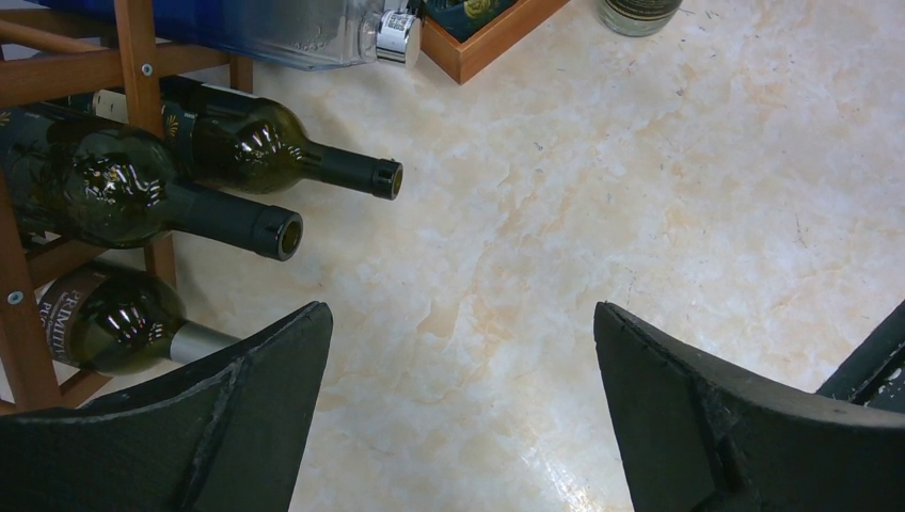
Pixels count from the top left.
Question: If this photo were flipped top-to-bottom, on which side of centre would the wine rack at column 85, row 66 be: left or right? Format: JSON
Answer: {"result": "left"}

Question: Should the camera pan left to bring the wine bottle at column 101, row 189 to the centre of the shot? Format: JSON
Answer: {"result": "yes"}

